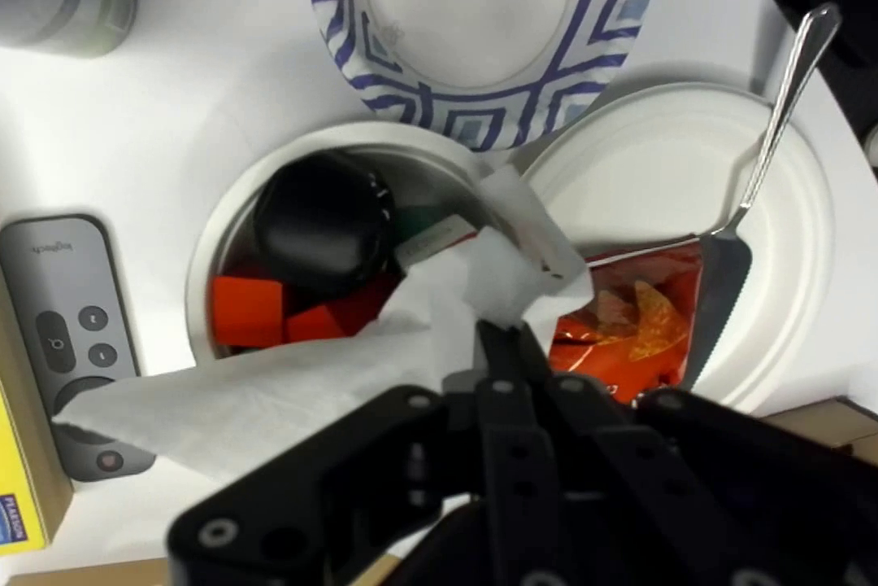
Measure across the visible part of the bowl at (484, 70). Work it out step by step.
Actual size ≈ 12.1 cm
Opposite edges: (344, 75), (615, 75)
Size in pixels = 615 − 344 = 271 px
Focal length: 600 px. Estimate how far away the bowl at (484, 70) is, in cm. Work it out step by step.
Depth = focal length × actual size / size in pixels = 600 × 12.1 / 271 = 26.8 cm
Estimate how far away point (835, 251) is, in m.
0.365
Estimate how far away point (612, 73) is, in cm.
26.7
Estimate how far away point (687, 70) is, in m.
0.310
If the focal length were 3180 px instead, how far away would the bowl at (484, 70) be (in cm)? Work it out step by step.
Depth = focal length × actual size / size in pixels = 3180 × 12.1 / 271 = 142.0 cm
